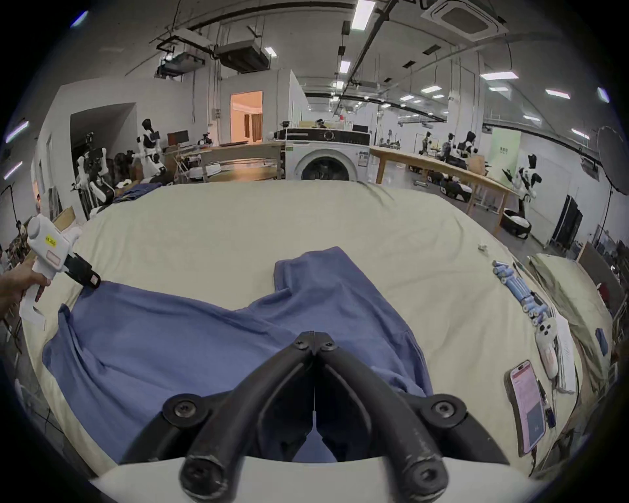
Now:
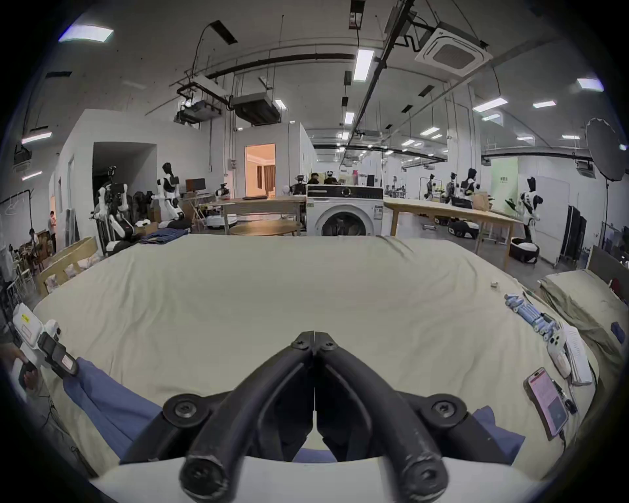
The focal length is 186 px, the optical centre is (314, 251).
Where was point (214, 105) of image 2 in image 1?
[197, 56]
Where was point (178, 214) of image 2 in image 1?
[159, 170]
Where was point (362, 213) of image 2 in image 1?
[345, 159]
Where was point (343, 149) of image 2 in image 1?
[337, 99]
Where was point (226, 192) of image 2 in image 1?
[208, 141]
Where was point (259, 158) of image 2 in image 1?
[246, 106]
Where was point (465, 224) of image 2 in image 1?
[458, 186]
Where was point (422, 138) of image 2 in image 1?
[422, 95]
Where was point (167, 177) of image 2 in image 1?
[147, 133]
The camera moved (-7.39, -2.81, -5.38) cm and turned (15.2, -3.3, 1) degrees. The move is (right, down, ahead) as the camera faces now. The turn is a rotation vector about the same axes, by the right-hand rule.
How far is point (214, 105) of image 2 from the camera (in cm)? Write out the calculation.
In image 1: (197, 56)
Lens distortion: too large to triangulate
Depth by eye ≈ 405.1 cm
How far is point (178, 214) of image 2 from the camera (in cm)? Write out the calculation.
In image 1: (159, 170)
Lens distortion: too large to triangulate
Depth by eye ≈ 305.6 cm
